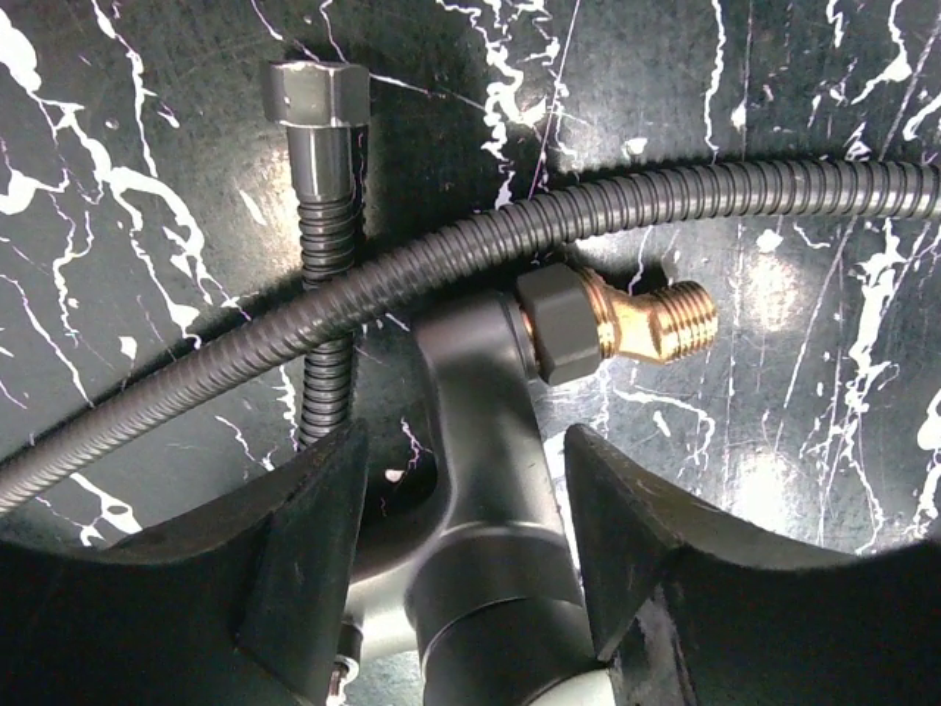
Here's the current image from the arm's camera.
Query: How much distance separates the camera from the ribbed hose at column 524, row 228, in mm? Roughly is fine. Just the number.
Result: 141
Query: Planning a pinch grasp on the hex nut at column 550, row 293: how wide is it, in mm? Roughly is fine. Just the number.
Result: 16
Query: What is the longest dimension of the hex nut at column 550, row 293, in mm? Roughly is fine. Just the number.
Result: 29
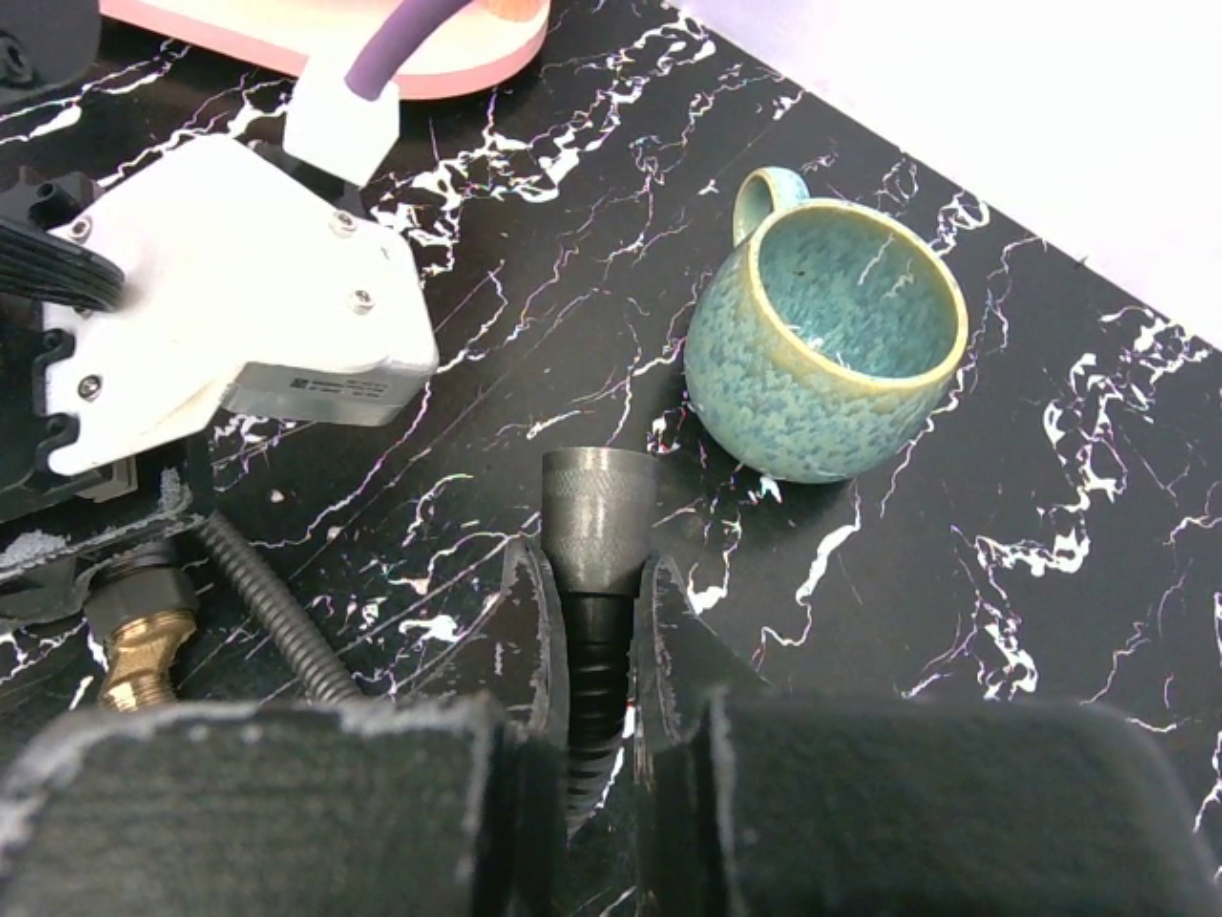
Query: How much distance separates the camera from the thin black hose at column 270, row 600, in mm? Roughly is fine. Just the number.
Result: 257
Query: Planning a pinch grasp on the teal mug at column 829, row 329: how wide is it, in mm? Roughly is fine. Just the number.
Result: 99
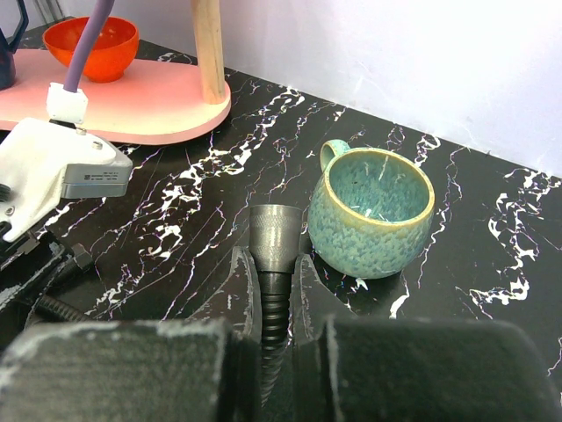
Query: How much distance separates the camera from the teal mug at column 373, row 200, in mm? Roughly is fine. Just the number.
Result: 358
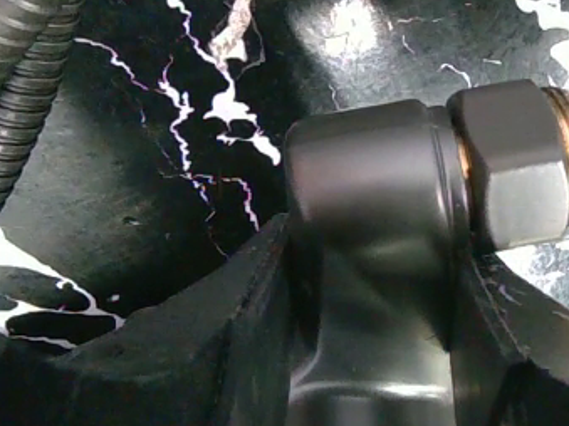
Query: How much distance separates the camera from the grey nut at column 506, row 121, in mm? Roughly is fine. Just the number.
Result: 107
